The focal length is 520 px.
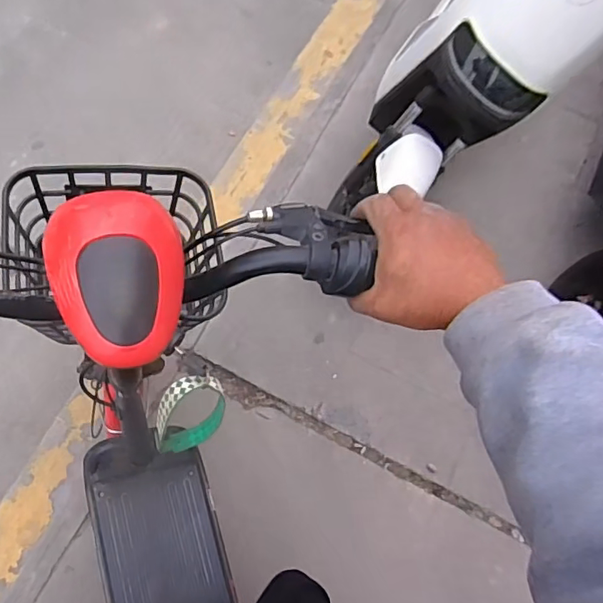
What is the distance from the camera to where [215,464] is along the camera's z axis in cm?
133.7

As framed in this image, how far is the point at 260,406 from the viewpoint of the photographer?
1403mm

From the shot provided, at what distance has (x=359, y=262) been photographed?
1.408 feet

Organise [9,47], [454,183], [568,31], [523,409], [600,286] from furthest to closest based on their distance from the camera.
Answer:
[454,183] → [9,47] → [600,286] → [568,31] → [523,409]

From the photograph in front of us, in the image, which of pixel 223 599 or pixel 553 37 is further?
pixel 553 37

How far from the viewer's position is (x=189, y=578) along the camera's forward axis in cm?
90.5

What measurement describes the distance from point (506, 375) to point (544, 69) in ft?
3.507

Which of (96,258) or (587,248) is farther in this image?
(587,248)

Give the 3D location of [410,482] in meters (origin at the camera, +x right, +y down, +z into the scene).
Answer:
(0.285, 0.494, 1.411)

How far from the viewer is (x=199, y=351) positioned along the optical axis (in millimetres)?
1438

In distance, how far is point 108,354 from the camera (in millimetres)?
370

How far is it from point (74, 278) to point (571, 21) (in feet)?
3.750

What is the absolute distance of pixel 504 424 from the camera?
37.2 centimetres

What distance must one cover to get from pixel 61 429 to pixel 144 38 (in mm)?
1389

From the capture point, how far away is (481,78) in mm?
1309

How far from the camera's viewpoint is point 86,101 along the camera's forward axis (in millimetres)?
1734

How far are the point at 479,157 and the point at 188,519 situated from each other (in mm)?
1736

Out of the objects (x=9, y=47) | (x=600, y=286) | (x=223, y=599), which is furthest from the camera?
(x=9, y=47)

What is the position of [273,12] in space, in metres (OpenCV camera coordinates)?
(-0.133, -0.957, 2.053)

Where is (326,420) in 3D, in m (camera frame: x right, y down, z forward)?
(0.064, 0.336, 1.442)

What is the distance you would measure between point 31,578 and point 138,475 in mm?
440

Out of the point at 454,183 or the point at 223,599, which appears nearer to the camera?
the point at 223,599

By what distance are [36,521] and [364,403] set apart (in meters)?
0.935
